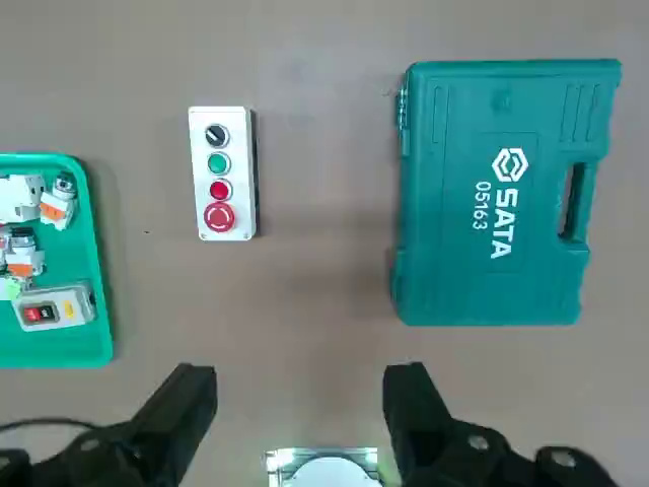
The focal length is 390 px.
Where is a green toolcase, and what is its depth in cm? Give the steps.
Position in the image: (488, 283)
Edge pixels: (500, 325), (508, 60)
Size in the image = sqrt((508 - 500)^2 + (325 - 60)^2) = 265 px
Physical size: about 34.0 cm
Depth = focal length * physical size / size in the image = 390 * 34.0 / 265 = 50.0 cm
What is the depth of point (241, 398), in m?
0.670
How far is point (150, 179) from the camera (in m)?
0.569
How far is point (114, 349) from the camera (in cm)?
64.8
